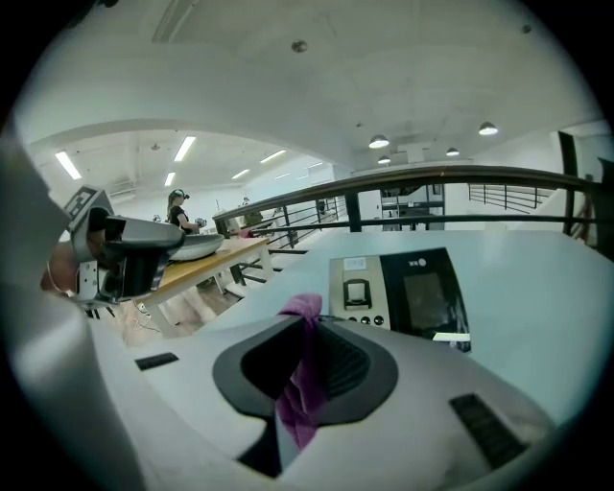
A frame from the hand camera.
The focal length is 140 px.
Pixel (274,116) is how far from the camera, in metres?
2.004 metres
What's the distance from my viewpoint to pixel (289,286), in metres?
0.338 metres
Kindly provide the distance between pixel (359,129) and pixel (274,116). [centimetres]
291.2 centimetres
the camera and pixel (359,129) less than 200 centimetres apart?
no
